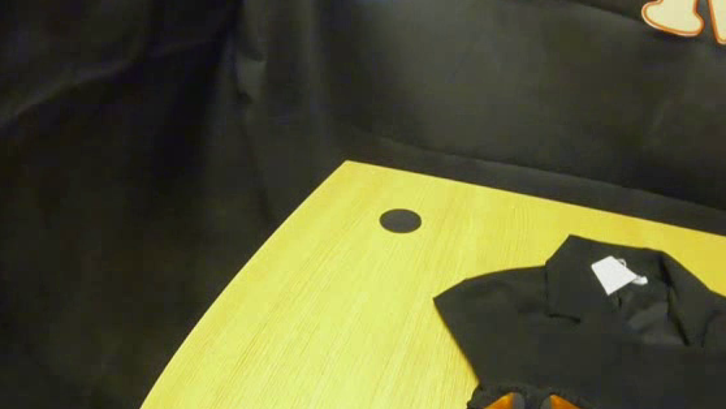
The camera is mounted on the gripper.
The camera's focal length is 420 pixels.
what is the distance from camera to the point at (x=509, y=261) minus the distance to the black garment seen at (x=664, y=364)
0.184 m
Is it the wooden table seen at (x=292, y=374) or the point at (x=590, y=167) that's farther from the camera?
the point at (x=590, y=167)
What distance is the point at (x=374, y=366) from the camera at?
0.313 m
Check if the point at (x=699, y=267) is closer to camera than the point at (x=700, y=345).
no
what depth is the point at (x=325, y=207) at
0.542 m
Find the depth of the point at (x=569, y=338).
0.303 m
